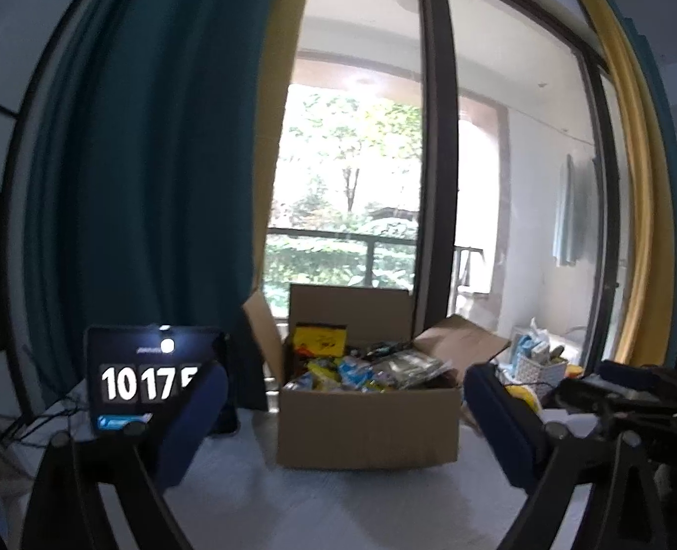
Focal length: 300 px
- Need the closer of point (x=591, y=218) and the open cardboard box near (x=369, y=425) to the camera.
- The open cardboard box near (x=369, y=425) is nearer.
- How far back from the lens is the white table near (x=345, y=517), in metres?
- The depth is 0.28 meters.
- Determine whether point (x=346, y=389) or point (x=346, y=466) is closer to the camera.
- Point (x=346, y=466) is closest.
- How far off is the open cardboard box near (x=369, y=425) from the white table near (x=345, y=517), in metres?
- The distance is about 0.13 meters.
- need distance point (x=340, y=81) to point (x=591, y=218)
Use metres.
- roughly 1.16 meters
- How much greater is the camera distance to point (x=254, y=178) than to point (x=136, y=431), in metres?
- It's 0.37 meters deeper.
